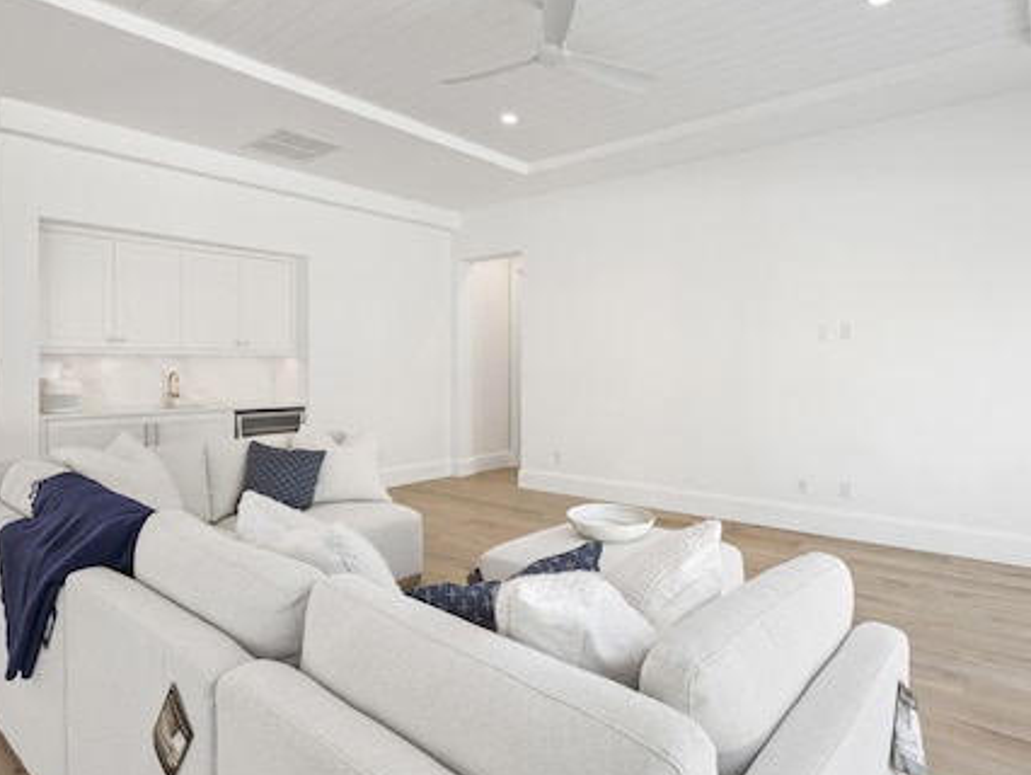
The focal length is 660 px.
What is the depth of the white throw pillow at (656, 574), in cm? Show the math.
Opposite edges: (614, 587), (721, 523)
Actual size ≈ 25.7 cm
Size in the image = √((721 - 614)² + (587 - 523)²) = 125 px
Distance = focal length × actual size / size in the image = 660 × 25.7 / 125 = 135.7 cm
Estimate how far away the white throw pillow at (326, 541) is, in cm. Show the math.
Opposite edges: (234, 520), (395, 580)
Actual size ≈ 40.3 cm
Size in the image = √((395 - 234)² + (580 - 520)²) = 172 px
Distance = focal length × actual size / size in the image = 660 × 40.3 / 172 = 154.6 cm
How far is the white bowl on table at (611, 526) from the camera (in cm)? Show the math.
Opposite edges: (567, 521), (656, 521)
Actual size ≈ 35.6 cm
Size in the image = 656 - 567 = 89 px
Distance = focal length × actual size / size in the image = 660 × 35.6 / 89 = 264.0 cm
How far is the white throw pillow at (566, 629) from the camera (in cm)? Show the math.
Opposite edges: (499, 587), (652, 646)
Actual size ≈ 27.3 cm
Size in the image = √((652 - 499)² + (646 - 587)²) = 164 px
Distance = focal length × actual size / size in the image = 660 × 27.3 / 164 = 109.9 cm
